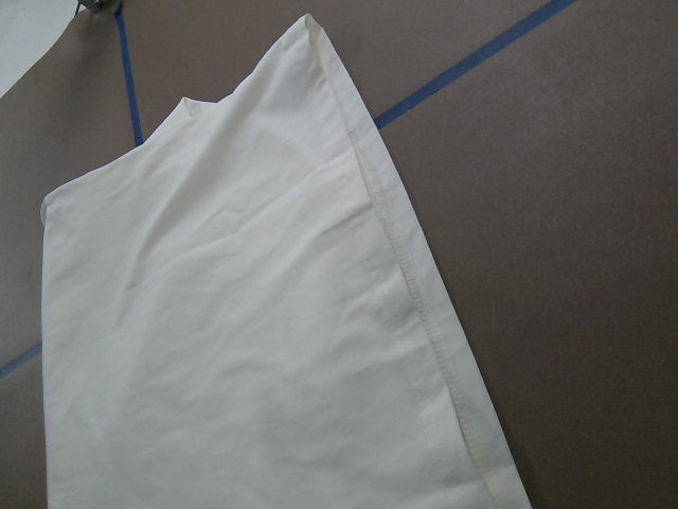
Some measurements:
the point at (x=197, y=123) depth (from camera)	42.9 cm
the point at (x=281, y=205) depth (from camera)	35.1 cm
the point at (x=368, y=432) depth (from camera)	27.0 cm
the point at (x=216, y=333) depth (from camera)	34.5 cm
the point at (x=190, y=158) depth (from camera)	42.0 cm
the point at (x=236, y=486) depth (from camera)	30.1 cm
the point at (x=485, y=374) distance from viewpoint	25.1 cm
est. distance the point at (x=368, y=432) to the point at (x=190, y=158)	27.4 cm
